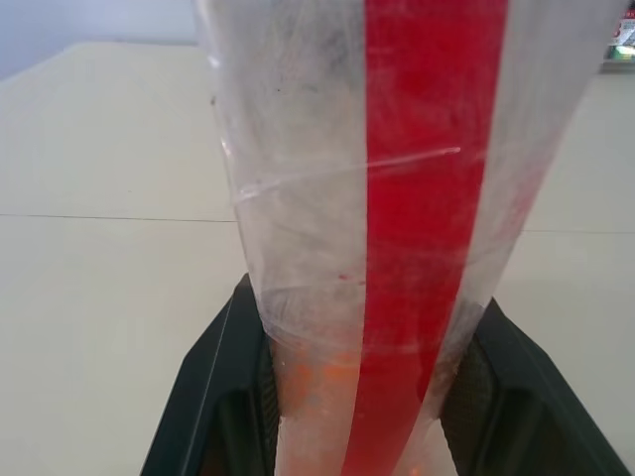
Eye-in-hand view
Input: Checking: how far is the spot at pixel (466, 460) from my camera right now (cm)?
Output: 6.4 cm
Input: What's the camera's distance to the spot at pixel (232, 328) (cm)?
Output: 6.5 cm
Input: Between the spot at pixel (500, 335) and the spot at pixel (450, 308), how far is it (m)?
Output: 0.010 m
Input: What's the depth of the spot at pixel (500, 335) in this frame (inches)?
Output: 2.5 in
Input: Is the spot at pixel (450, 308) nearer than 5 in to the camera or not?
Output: yes
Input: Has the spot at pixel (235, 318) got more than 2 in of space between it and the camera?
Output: yes
